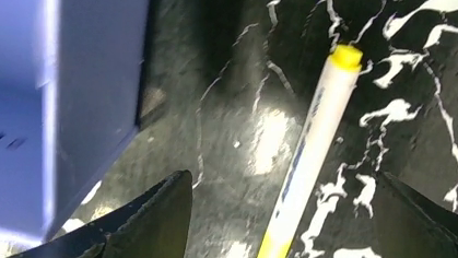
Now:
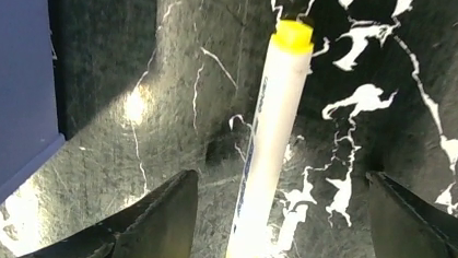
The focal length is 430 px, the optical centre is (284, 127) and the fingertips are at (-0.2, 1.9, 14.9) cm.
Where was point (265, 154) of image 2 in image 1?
[312, 151]
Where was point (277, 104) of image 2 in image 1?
[328, 110]
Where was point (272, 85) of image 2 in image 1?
[327, 95]
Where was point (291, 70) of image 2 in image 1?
[343, 84]
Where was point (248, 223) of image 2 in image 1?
[288, 210]
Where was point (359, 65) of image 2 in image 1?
[393, 83]
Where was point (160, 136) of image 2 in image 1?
[221, 131]
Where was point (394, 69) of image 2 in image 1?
[421, 89]
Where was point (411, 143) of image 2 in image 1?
[429, 149]
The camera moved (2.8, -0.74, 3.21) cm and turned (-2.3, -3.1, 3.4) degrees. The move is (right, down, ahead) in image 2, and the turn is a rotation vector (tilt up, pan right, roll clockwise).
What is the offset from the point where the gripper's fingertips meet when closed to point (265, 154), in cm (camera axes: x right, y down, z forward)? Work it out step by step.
Match in image 1: (312, 151)
Lens distortion: small
With the camera's turn undone = (312, 151) rotated by (2.3, 3.1, -3.4) degrees = (336, 131)
Disparity in x = 336 - 265 = 71 px
Pixels from centre = 336 - 284 = 52 px
Depth = (focal length * move right - pixels from centre * move ahead) / disparity = (430 * 2.8 - 52 * 3.21) / 71 = (1204 - 166.92) / 71 = 1037.08 / 71 = 14.6 cm
Right of the camera = (x - centre x) * depth / focal length = (265 - 284) * 14.6 / 430 = -0.6 cm
Down from the camera = (y - centre y) * depth / focal length = (154 - 127) * 14.6 / 430 = 0.9 cm
Offset = (right, down, depth) - fingertips = (-0.6, 0.9, 14.6) - (-0.2, 1.9, 14.9) = (-0.4, -1.0, -0.3) cm
Would closing now pinch that exact spot? maybe
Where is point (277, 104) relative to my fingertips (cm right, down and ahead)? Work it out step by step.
Match in image 1: (328, 110)
Lens distortion: small
With the camera's turn undone = (328, 110) rotated by (2.3, 3.1, -3.4) degrees = (350, 89)
Disparity in x = 350 - 277 = 73 px
Pixels from centre = 350 - 284 = 66 px
Depth = (focal length * move right - pixels from centre * move ahead) / disparity = (430 * 2.8 - 66 * 3.21) / 73 = (1204 - 211.86) / 73 = 992.14 / 73 = 13.6 cm
Right of the camera = (x - centre x) * depth / focal length = (277 - 284) * 13.6 / 430 = -0.2 cm
Down from the camera = (y - centre y) * depth / focal length = (104 - 127) * 13.6 / 430 = -0.7 cm
Offset = (right, down, depth) - fingertips = (-0.2, -0.7, 13.6) - (-0.2, 1.9, 14.9) = (0.0, -2.6, -1.3) cm
Would closing now pinch that exact spot? no
